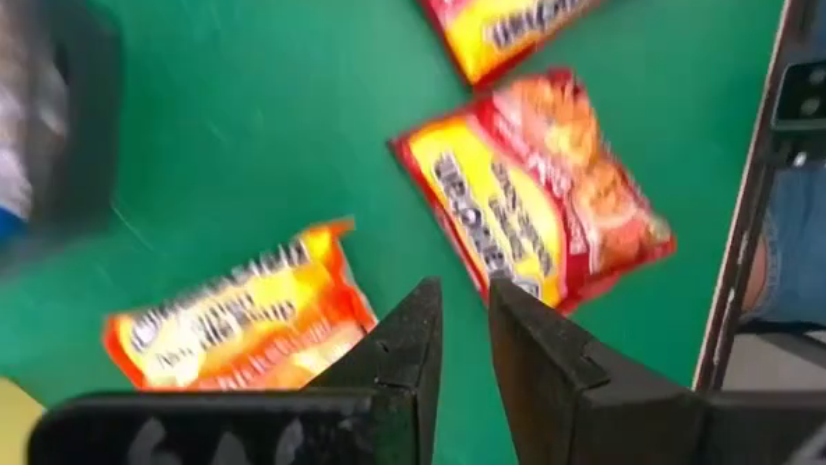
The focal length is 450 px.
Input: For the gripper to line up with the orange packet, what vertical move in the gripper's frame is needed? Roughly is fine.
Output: 62 millimetres down
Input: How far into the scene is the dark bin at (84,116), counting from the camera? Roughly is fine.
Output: 194 millimetres
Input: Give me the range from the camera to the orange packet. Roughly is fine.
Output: 206 millimetres
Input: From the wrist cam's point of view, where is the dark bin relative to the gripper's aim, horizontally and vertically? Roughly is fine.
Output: 158 millimetres to the left and 30 millimetres up
